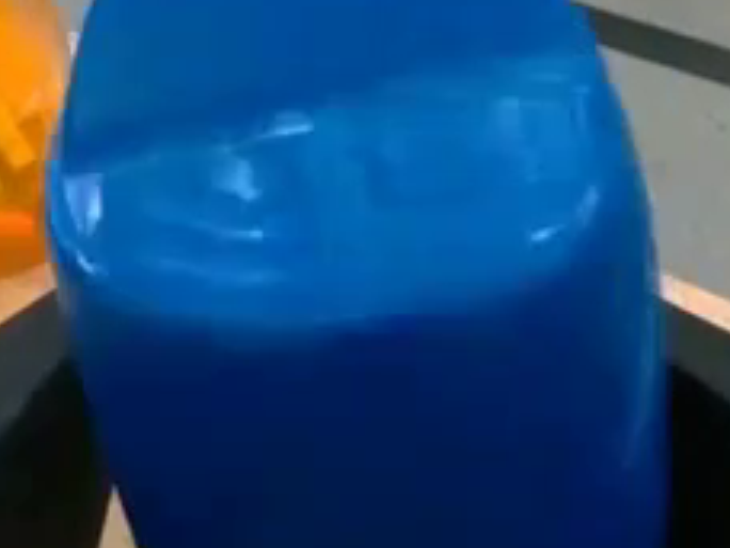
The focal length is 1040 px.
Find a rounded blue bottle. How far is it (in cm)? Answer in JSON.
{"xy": [340, 251], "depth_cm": 6.6}
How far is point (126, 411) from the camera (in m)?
0.071
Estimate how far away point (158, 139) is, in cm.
7.3
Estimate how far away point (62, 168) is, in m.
0.074
